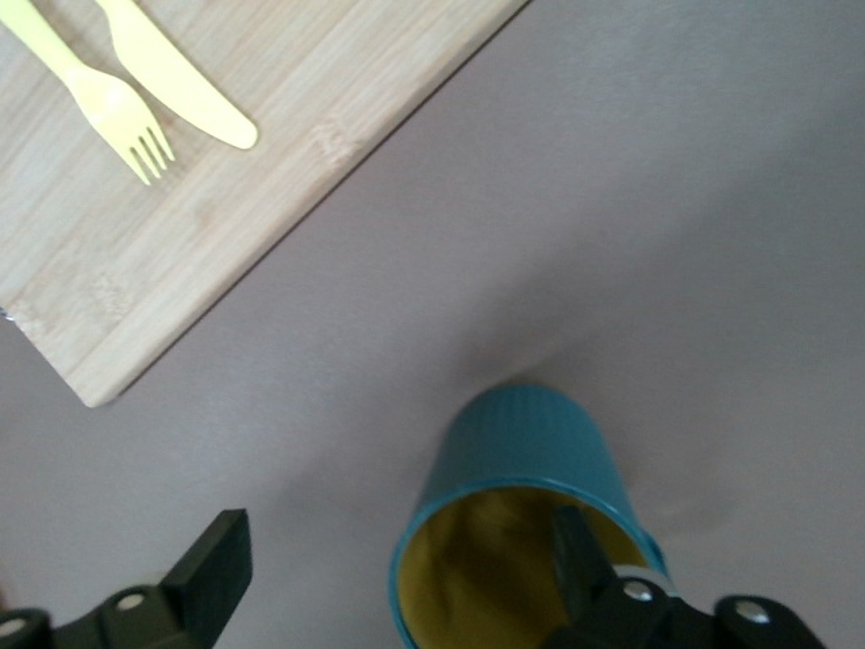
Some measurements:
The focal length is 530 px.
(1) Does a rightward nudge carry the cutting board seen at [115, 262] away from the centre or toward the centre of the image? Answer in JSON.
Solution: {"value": "toward the centre"}
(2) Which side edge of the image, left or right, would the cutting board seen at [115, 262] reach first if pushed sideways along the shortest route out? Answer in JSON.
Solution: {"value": "left"}
